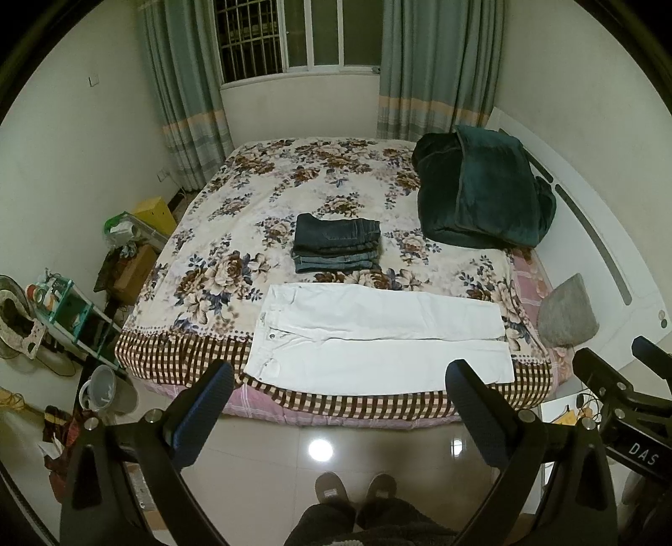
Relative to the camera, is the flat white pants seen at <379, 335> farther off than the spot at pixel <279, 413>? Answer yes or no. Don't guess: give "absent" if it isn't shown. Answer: yes
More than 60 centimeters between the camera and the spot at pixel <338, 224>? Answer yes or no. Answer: yes
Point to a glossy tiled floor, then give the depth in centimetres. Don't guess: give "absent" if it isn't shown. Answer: <321, 448>, 93.8 centimeters
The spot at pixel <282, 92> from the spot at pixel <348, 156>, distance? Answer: 89.2 centimeters
